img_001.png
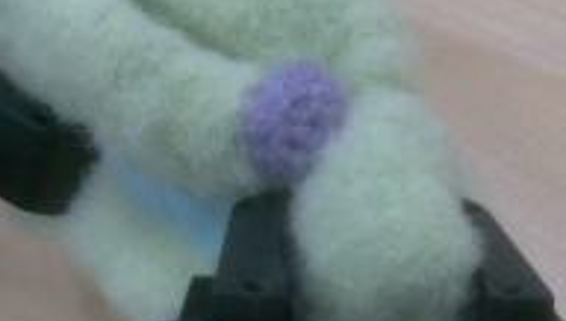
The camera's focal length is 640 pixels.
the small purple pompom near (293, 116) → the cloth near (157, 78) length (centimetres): 2
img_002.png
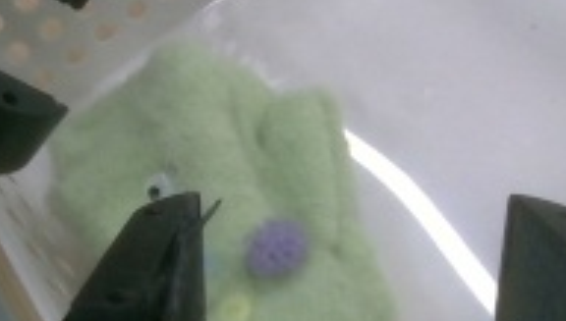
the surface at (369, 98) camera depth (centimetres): 24
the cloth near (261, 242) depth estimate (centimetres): 17
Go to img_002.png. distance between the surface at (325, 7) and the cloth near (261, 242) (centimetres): 13
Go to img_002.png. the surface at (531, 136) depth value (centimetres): 22
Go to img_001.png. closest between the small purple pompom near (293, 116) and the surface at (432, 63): small purple pompom near (293, 116)
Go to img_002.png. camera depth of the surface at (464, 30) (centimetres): 25
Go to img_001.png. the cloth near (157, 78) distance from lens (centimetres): 9
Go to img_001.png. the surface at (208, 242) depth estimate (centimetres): 11
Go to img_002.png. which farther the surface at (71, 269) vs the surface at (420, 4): surface at (420, 4)
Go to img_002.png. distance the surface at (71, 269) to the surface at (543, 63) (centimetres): 18
